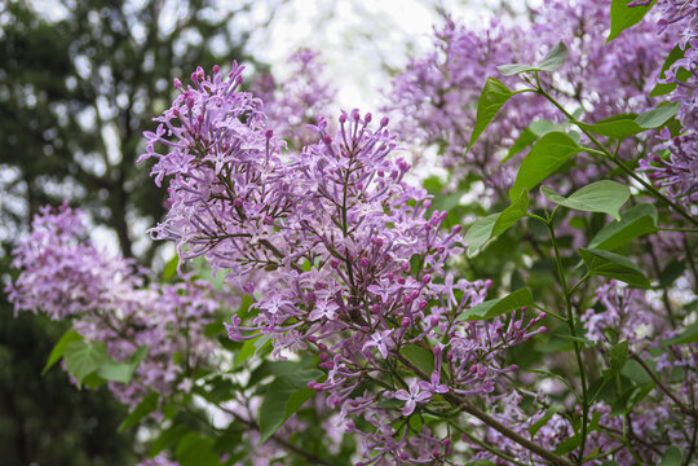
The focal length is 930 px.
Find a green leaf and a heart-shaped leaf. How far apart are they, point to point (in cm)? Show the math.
Green leaf: pixel (634, 123), depth ≈ 58.7 cm
Heart-shaped leaf: pixel (593, 197), depth ≈ 54.6 cm
Offset across the image ≈ 6.0 cm
Depth offset = 58.7 - 54.6 = 4.1 cm
Total distance = √(offset across the image² + depth offset²) = √(6.0² + 4.1²) = 7.3 cm
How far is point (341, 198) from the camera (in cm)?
57.0
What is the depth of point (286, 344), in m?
0.578
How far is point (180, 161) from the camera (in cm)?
55.9
